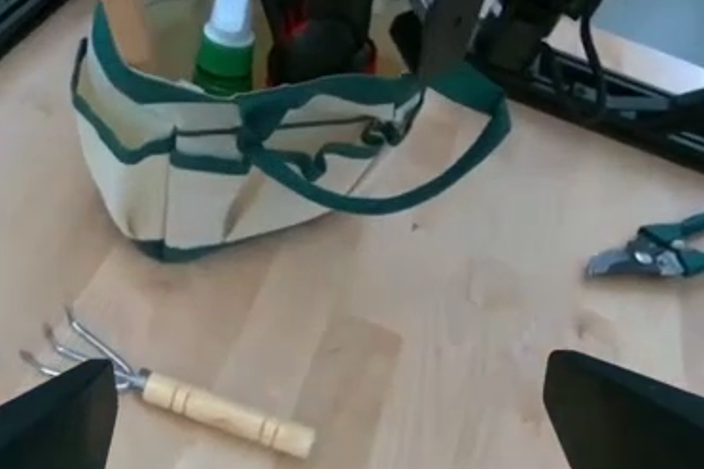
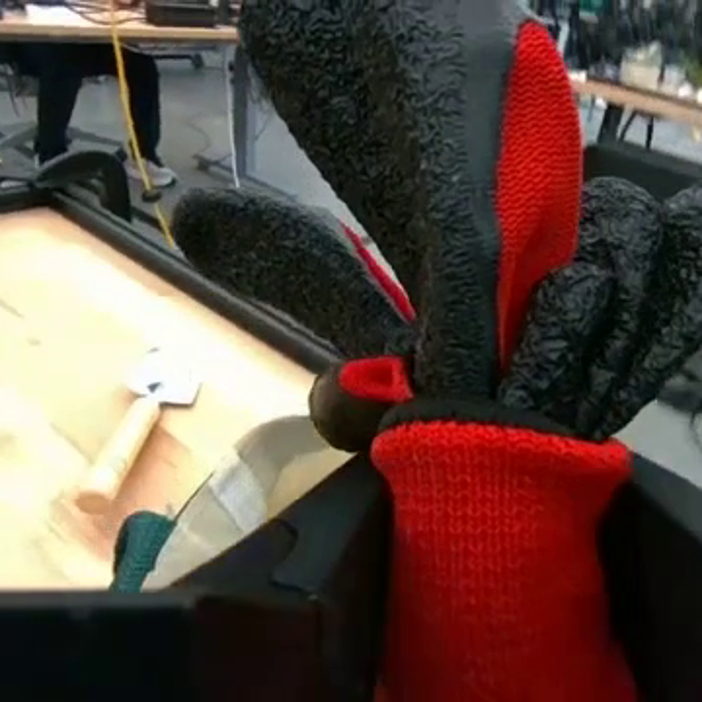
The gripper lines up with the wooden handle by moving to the left.
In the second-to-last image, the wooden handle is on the left.
